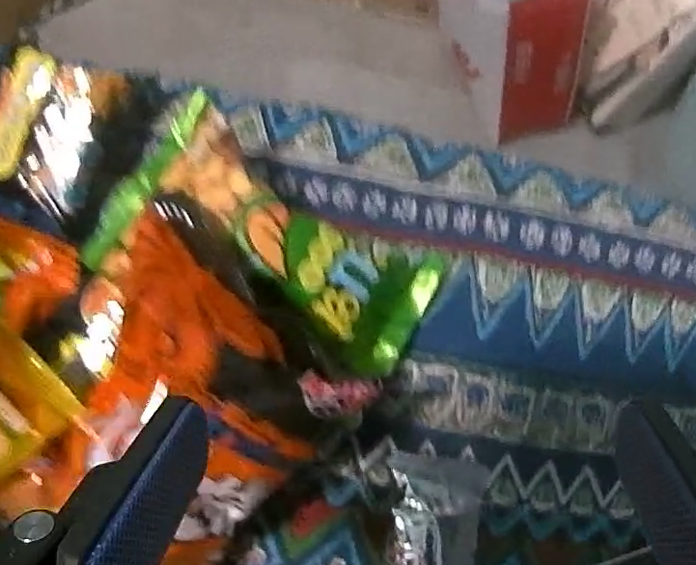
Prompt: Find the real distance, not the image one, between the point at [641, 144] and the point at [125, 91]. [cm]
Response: 71.0 cm

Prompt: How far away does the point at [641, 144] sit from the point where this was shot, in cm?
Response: 74.1 cm

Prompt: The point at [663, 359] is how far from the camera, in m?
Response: 0.251 m

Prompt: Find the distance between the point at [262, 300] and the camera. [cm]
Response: 18.8 cm

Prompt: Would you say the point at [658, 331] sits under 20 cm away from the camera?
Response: Nope

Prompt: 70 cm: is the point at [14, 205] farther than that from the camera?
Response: Nope

